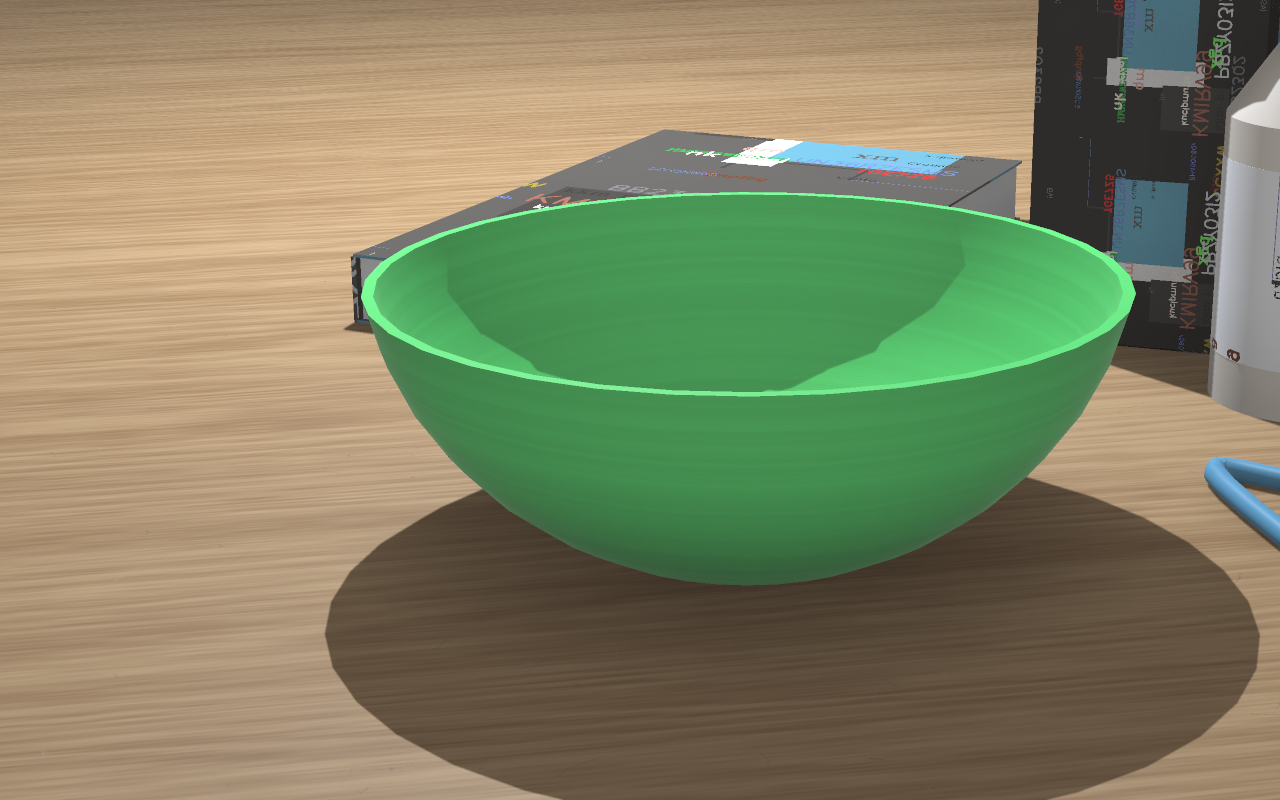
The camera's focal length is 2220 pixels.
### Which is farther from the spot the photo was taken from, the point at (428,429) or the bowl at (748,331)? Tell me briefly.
The more distant is the bowl at (748,331).

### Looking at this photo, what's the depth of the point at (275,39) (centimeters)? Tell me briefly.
Its depth is about 136.2 centimeters.

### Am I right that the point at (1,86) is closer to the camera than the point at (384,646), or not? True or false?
False.

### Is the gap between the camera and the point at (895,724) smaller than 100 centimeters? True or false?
True.

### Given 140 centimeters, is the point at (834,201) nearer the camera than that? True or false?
True.

